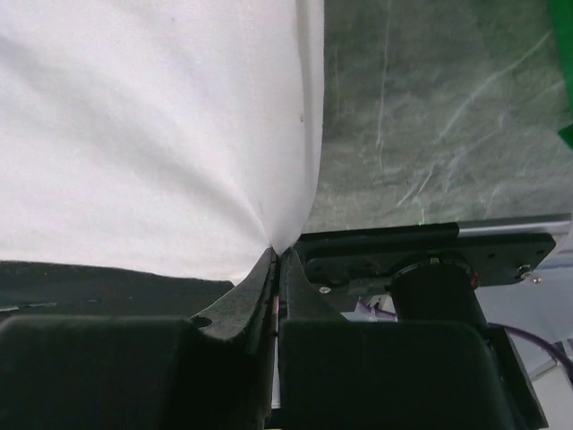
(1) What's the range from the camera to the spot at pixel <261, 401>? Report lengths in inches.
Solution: Around 2.7 inches.
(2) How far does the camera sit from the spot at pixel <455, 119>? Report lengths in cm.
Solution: 19.2 centimeters from the camera.
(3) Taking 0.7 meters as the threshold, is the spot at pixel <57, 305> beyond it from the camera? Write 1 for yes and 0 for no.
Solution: 0
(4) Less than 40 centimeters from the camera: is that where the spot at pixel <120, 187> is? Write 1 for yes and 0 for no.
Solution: 1
